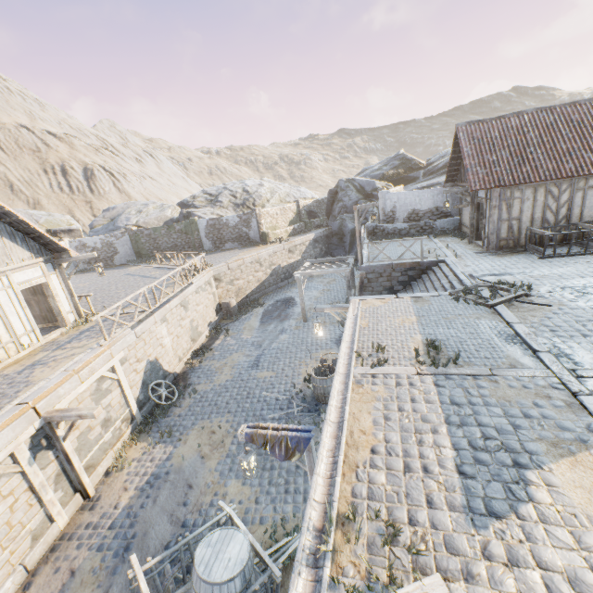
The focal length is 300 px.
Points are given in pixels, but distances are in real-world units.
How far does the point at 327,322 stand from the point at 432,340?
9.98 m

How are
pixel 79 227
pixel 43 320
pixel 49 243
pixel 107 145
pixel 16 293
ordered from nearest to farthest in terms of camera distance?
pixel 16 293, pixel 49 243, pixel 43 320, pixel 79 227, pixel 107 145

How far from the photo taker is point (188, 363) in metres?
14.8

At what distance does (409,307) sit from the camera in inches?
385

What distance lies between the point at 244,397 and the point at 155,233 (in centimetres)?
2220

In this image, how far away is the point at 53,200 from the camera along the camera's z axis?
4562 cm

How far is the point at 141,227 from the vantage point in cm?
2983

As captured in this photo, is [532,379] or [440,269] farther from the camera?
[440,269]

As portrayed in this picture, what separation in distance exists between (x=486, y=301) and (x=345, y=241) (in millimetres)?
20238

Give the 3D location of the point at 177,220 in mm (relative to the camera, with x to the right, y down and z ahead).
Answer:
(-12637, -8015, 31469)

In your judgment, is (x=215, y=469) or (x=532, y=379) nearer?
(x=532, y=379)

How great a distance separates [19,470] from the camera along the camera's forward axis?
701 cm

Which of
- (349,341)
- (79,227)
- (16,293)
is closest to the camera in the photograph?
(349,341)

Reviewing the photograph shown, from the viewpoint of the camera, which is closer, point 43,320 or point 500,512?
point 500,512

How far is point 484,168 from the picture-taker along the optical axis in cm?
1359

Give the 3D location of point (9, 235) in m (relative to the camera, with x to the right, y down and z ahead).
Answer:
(-10.37, -2.19, 10.72)

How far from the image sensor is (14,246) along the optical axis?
10836 millimetres

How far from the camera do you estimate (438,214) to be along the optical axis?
64.7ft

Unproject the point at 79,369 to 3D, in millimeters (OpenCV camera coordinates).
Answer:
(-6572, 2200, 8969)

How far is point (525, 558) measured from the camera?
10.6ft

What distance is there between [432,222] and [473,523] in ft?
62.4

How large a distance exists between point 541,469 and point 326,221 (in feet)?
104

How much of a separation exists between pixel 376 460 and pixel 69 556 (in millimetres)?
8083
